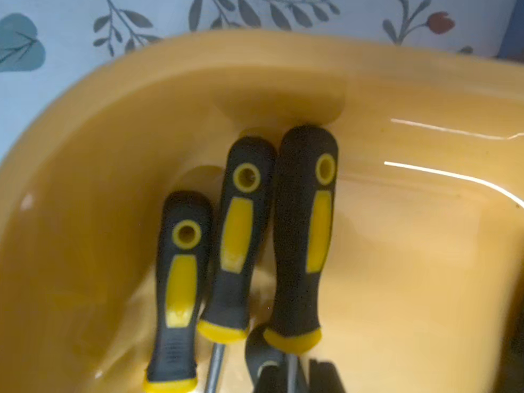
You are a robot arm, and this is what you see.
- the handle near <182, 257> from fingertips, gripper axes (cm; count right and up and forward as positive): -3.3, +2.0, +2.3
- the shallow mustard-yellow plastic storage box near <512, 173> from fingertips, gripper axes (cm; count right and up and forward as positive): +6.9, +3.8, +3.9
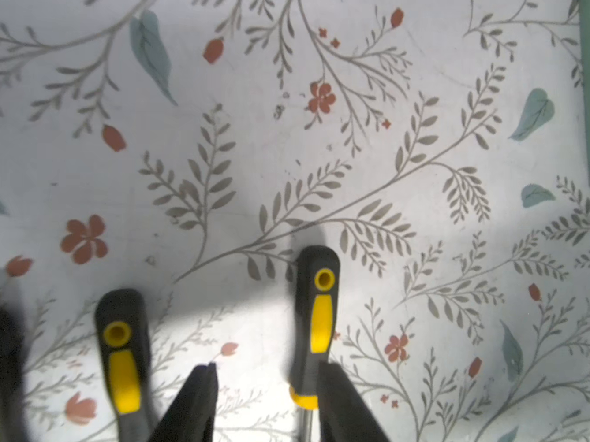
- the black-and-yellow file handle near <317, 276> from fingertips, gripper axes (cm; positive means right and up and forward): +2.1, +1.7, +2.8
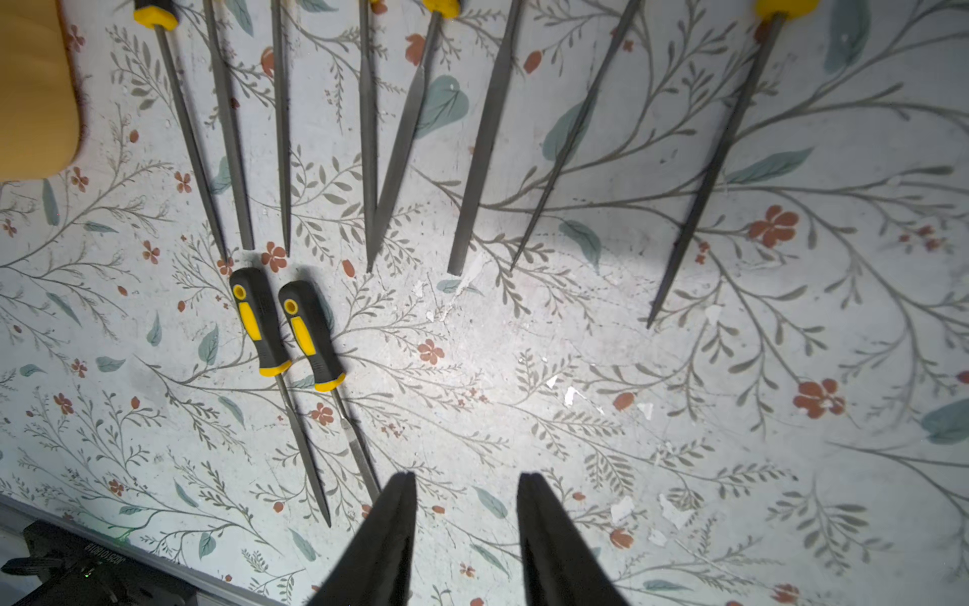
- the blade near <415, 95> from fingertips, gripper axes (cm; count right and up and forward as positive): -2.7, +9.5, +11.8
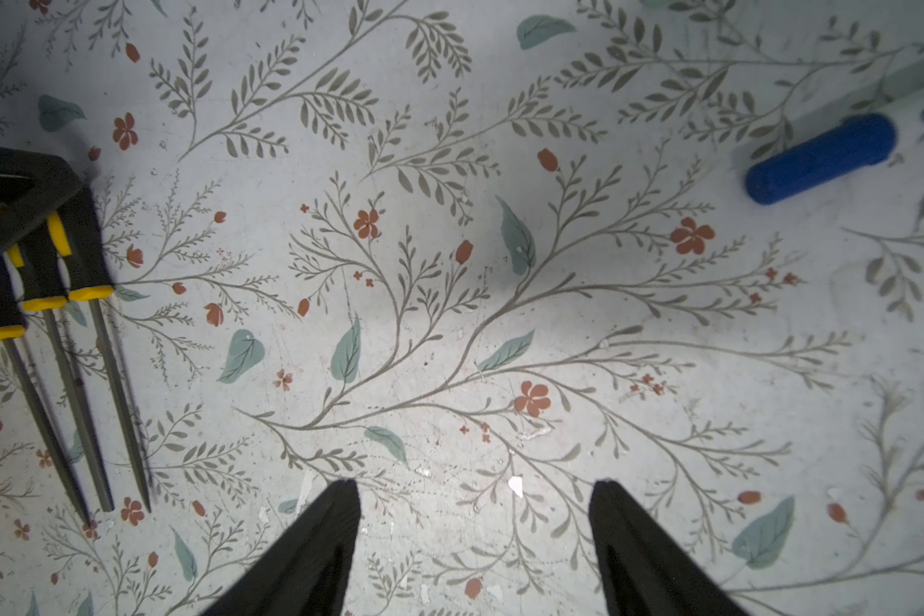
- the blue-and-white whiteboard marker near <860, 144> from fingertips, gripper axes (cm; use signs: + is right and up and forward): +12.8, +8.0, +6.4
